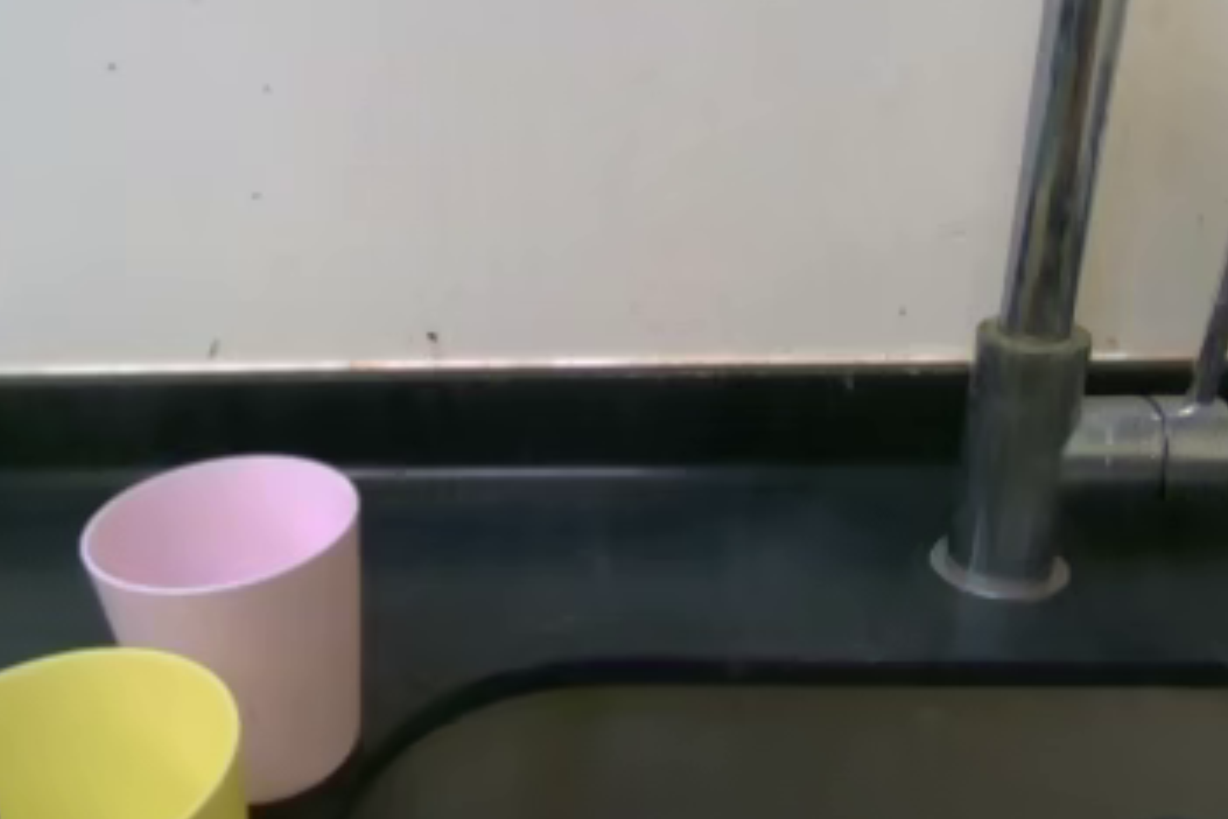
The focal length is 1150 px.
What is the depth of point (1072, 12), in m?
0.33
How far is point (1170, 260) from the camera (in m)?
0.47
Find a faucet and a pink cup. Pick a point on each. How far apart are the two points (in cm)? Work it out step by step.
Faucet: pixel (1051, 435), depth ≈ 38.4 cm
Pink cup: pixel (218, 544), depth ≈ 34.7 cm
Offset across the image ≈ 27.0 cm
Depth offset = 38.4 - 34.7 = 3.7 cm
Distance = √(offset across the image² + depth offset²) = √(27.0² + 3.7²) = 27.3 cm
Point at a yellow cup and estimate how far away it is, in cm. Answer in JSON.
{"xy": [96, 733], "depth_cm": 26.4}
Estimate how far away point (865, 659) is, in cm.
37.6
